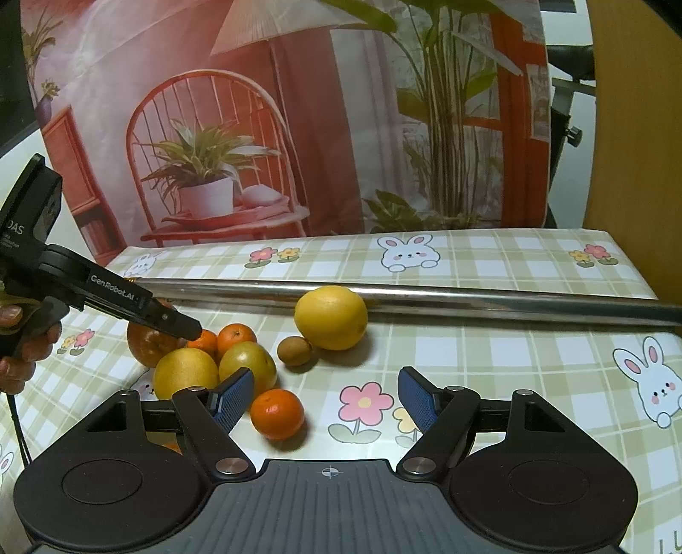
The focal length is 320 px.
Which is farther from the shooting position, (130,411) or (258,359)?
(258,359)

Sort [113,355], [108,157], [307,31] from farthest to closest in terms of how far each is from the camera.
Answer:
[108,157], [307,31], [113,355]

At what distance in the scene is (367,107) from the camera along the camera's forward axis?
48.0 centimetres

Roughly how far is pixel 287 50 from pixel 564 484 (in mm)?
611

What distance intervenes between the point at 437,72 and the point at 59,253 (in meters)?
0.561

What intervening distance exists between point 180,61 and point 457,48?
506 millimetres

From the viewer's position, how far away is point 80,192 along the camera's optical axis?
2.137ft

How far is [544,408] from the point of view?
71 millimetres

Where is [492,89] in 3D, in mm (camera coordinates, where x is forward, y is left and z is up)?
(405, -283, 357)

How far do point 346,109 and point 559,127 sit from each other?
560 mm

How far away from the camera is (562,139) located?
568mm

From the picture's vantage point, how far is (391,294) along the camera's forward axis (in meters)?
0.279

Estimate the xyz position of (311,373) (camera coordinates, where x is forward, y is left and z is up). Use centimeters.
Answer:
(26.0, 1.3, -6.3)

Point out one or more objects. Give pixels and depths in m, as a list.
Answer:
- lemon [331, 318]: 0.245 m
- printed backdrop [299, 128]: 0.525 m
- loose mandarin [277, 414]: 0.203 m
- long steel tube [469, 301]: 0.255 m

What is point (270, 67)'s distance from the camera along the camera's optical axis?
449mm

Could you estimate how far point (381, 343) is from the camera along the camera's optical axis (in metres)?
0.271

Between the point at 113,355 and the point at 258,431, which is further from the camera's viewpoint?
the point at 113,355

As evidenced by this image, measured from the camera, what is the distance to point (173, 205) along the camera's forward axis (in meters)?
0.667
